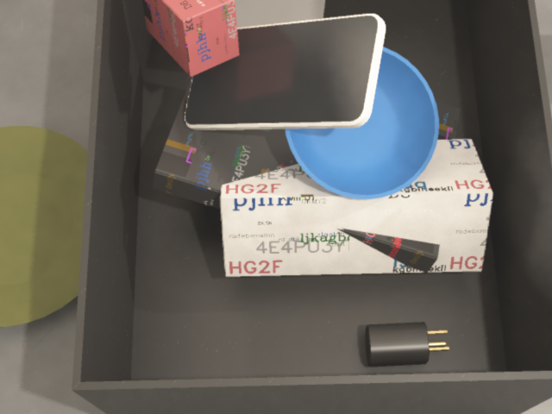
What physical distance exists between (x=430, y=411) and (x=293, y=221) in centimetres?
17.0

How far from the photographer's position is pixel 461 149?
2.170 feet

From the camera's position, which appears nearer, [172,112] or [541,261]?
[541,261]

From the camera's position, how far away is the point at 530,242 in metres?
0.598

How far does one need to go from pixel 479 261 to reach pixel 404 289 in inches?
2.85

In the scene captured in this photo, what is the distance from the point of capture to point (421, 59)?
766 mm

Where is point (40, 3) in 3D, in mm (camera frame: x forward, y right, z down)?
(793, -215, -185)

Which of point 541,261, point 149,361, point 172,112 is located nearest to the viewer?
point 541,261

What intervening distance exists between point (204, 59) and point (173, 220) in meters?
0.159

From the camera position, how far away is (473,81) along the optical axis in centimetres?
75.8

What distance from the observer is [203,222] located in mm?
713

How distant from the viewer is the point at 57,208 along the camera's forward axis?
718mm

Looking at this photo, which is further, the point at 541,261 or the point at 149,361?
the point at 149,361

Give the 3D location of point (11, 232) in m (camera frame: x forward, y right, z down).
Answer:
(0.711, -0.216, 0.021)

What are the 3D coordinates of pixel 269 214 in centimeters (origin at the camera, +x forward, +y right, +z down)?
(61.9, -0.5, 0.5)

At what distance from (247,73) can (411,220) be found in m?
0.158

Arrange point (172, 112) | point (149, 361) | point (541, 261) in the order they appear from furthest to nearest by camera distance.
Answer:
point (172, 112), point (149, 361), point (541, 261)

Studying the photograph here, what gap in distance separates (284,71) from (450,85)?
8.61 inches

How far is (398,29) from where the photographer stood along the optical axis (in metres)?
0.777

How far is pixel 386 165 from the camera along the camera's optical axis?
2.063ft

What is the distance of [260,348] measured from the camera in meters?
0.676

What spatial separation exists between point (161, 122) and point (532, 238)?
1.082ft
